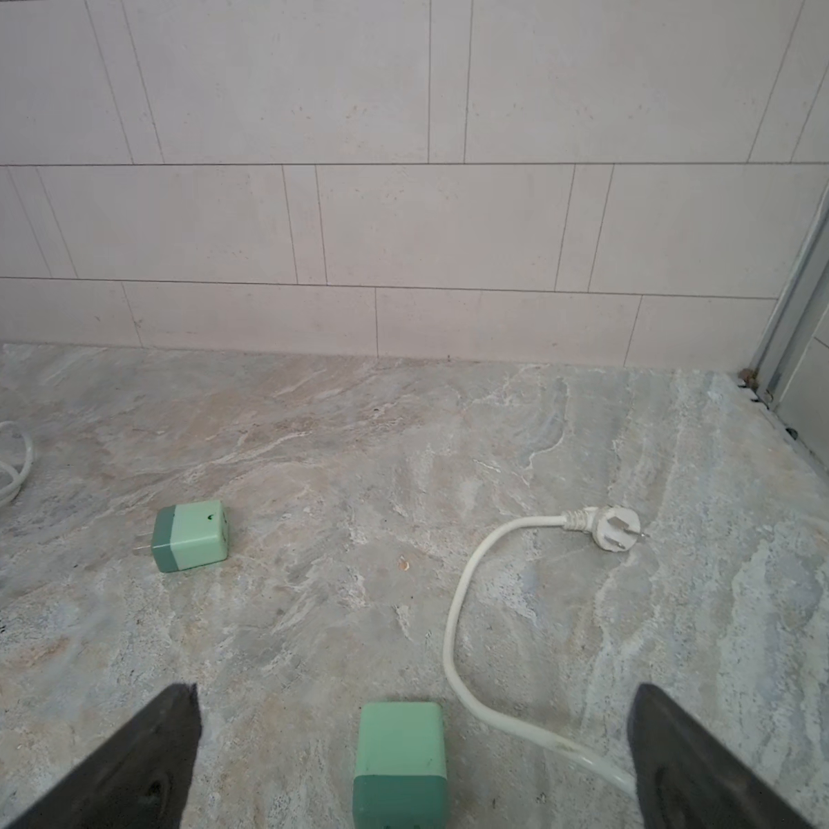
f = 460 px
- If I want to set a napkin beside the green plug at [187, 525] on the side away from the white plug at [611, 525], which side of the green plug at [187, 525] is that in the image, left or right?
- left
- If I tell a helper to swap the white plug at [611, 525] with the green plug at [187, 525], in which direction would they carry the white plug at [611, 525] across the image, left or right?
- left
